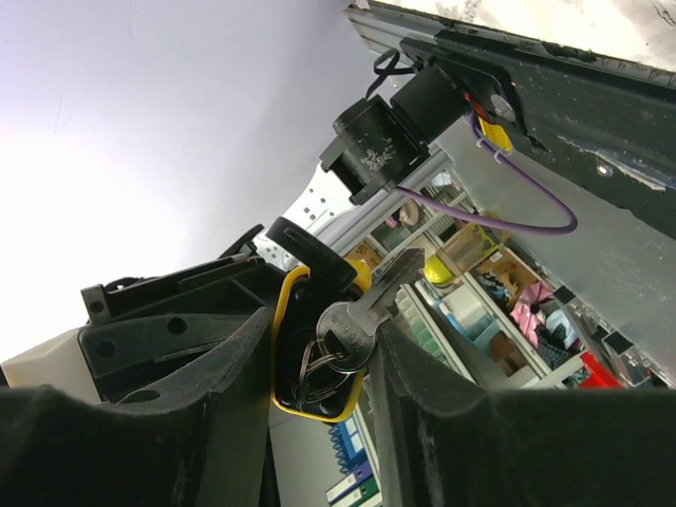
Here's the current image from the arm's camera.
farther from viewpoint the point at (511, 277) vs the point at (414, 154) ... point at (511, 277)
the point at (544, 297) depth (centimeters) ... 197.4
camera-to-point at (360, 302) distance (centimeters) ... 12.8
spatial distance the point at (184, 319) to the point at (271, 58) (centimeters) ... 54.0
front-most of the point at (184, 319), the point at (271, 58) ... point at (184, 319)
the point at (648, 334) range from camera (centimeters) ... 50.4
